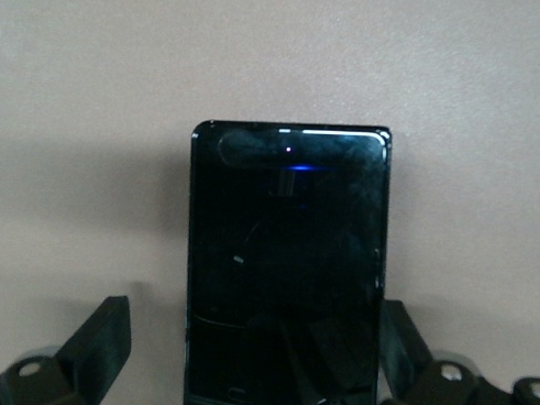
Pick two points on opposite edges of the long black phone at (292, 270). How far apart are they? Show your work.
Actual size: about 6.6 cm
Endpoints: (188, 267), (384, 273)
Size in the image = sqrt((384 - 188)^2 + (273 - 267)^2) = 196 px
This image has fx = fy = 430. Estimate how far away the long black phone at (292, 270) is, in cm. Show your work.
Distance from the camera = focal length * actual size / size in the image = 430 * 6.6 / 196 = 14.5 cm
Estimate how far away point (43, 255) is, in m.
0.168
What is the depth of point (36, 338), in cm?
17.0
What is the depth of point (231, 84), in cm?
16.2
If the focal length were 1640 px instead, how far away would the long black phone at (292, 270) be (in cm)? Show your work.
Distance from the camera = focal length * actual size / size in the image = 1640 * 6.6 / 196 = 55.2 cm
